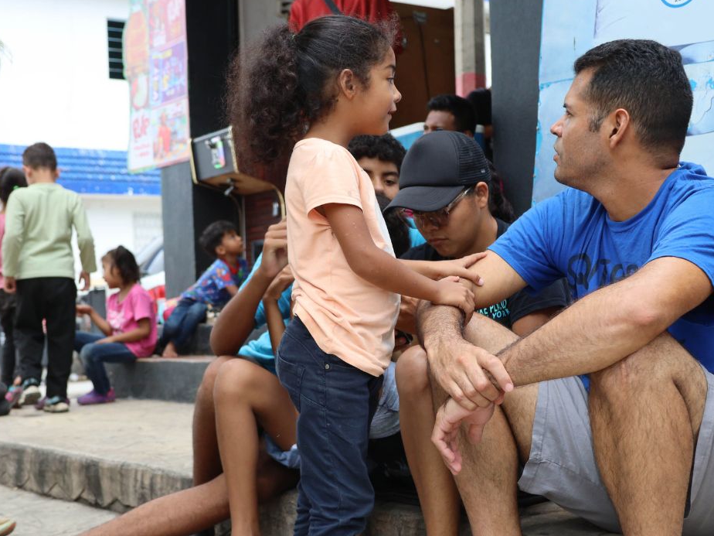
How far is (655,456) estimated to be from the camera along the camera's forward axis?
1770mm

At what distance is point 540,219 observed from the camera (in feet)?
7.92

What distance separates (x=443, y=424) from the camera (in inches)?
78.5

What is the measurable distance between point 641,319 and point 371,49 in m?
1.10

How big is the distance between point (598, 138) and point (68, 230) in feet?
16.3

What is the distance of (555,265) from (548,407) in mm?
494

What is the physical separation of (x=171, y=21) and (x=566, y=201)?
7045 mm

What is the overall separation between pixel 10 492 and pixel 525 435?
11.3ft

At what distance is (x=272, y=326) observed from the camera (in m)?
2.78

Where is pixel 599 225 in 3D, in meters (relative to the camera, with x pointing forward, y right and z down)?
(2.25, 0.62, -0.11)

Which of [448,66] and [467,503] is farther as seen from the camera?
[448,66]

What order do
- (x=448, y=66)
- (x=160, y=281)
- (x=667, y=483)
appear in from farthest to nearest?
(x=160, y=281)
(x=448, y=66)
(x=667, y=483)

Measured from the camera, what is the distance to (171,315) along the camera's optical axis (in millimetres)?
6691

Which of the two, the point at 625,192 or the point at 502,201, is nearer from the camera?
the point at 625,192

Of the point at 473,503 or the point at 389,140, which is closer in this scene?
the point at 473,503

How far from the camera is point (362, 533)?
277 cm

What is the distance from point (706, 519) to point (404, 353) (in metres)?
0.83

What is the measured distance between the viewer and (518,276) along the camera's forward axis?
243cm

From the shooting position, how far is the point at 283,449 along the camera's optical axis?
111 inches

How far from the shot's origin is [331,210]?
7.45 ft

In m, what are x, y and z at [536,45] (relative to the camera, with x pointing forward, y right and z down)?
(4.53, 0.92, -1.14)

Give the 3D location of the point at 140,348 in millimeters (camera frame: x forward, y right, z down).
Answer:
(6588, -1624, 602)

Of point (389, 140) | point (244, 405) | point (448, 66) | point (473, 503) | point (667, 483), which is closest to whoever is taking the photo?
point (667, 483)
